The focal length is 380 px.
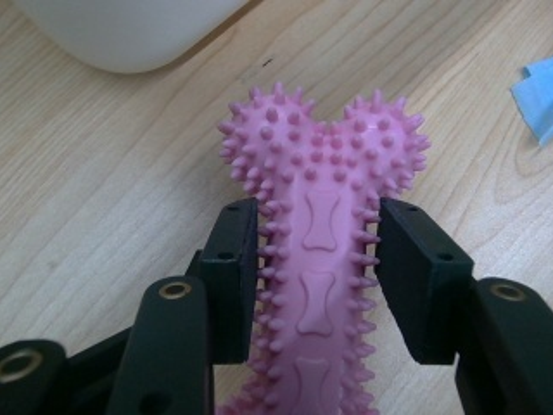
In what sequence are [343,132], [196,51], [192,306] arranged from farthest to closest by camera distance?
[196,51]
[343,132]
[192,306]

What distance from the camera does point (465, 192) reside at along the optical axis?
0.146 metres

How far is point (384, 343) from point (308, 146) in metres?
0.083

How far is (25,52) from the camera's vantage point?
0.161 meters

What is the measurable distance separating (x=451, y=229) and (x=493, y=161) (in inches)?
1.34

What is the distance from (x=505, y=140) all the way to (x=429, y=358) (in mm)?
114

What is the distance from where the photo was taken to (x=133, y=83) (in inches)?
6.23

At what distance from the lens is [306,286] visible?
81mm

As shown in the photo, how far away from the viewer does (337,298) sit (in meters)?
0.081

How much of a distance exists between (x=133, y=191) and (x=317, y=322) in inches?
3.91

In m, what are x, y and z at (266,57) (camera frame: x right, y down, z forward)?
(-0.004, -0.064, 0.161)

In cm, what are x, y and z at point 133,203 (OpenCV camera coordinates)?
(-5.6, -0.2, 14.7)

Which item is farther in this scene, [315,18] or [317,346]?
[315,18]

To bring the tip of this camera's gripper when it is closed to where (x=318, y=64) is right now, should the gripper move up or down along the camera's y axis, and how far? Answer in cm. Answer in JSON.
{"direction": "up", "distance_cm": 6.9}

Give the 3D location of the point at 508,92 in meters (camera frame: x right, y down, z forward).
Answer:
(0.098, -0.049, 0.156)

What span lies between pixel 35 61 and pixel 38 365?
153 mm

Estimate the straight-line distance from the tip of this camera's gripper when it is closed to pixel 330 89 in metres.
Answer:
0.074

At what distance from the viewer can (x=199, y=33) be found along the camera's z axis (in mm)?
148

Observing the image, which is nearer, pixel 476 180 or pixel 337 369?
pixel 337 369

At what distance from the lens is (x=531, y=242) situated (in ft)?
0.465

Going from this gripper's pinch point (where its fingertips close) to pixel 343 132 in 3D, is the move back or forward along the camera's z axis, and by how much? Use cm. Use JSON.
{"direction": "back", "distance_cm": 2.0}

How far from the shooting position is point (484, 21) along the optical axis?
0.164 metres

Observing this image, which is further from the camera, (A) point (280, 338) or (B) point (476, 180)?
(B) point (476, 180)

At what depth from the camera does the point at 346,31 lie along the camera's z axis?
16.4 centimetres

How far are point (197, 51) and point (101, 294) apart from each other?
4.21 inches

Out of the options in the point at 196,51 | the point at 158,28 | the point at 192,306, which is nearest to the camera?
the point at 192,306

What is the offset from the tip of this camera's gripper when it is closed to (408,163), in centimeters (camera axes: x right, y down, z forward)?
(2.3, -1.9, -1.8)
